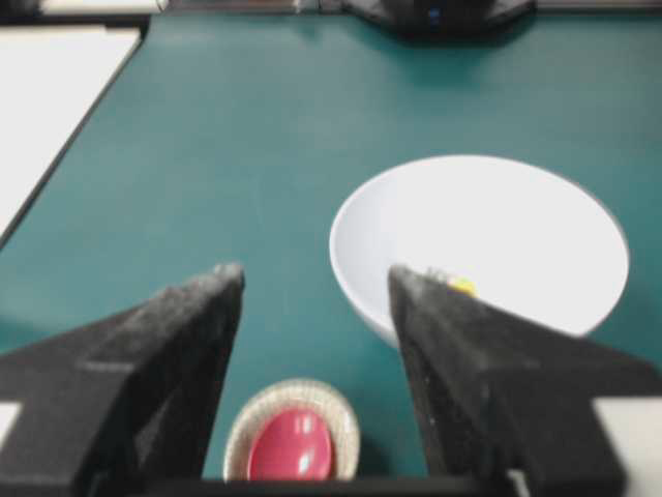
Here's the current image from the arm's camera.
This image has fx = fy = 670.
The 3D distance between the spoon at x=291, y=443 and the spot at pixel x=486, y=217 comes to 0.19 m.
The estimated depth of the spot at pixel x=307, y=422 from the camera is 0.32 m.
From the lens, the spoon at x=291, y=443 is about 0.32 m away.
The spot at pixel x=486, y=253 and the spot at pixel x=647, y=229 sit about 0.12 m from each other.
The depth at the spot at pixel x=647, y=229 is 0.45 m.
The distance from the camera to the spot at pixel x=486, y=217 is 0.42 m.
The spot at pixel x=513, y=182 appears at a camera distance of 0.41 m.
